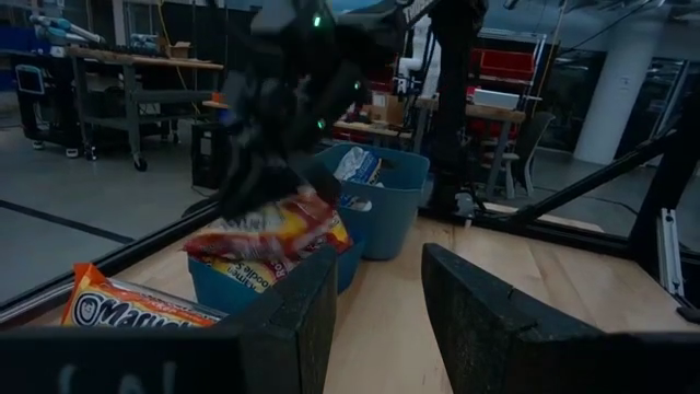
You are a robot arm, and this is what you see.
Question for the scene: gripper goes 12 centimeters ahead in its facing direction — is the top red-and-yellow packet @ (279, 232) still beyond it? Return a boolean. True
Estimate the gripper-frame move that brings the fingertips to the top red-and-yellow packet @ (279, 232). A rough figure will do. Shift 3 inches left, 4 inches down and 8 inches forward.
